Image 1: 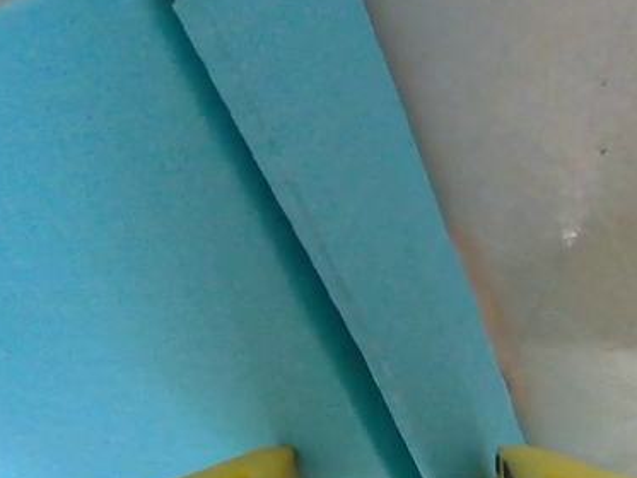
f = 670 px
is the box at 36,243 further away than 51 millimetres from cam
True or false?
True
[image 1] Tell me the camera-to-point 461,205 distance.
About 90 millimetres
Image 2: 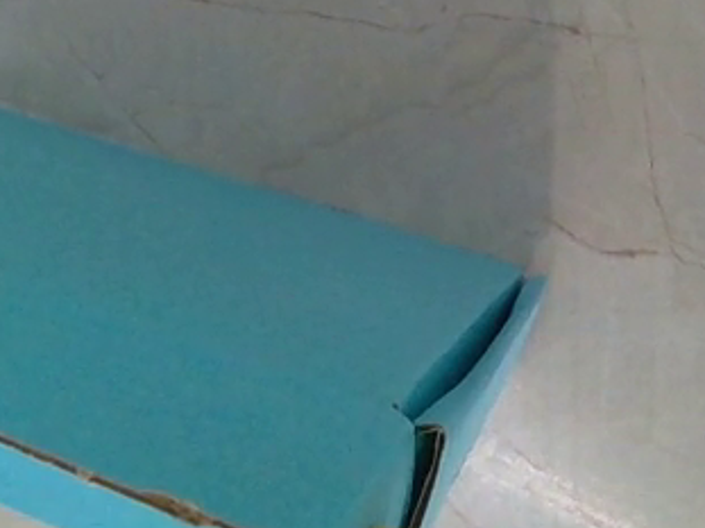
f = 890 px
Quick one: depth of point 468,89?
About 217 millimetres
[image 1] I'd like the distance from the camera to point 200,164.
About 77 millimetres
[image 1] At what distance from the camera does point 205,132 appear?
About 74 millimetres
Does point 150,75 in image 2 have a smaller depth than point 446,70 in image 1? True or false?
False
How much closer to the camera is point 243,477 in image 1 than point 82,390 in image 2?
21 millimetres
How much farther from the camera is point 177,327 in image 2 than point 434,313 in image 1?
31 millimetres
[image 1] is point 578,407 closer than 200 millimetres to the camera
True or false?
True
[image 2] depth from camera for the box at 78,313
About 123 millimetres
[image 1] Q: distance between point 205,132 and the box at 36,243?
About 43 millimetres
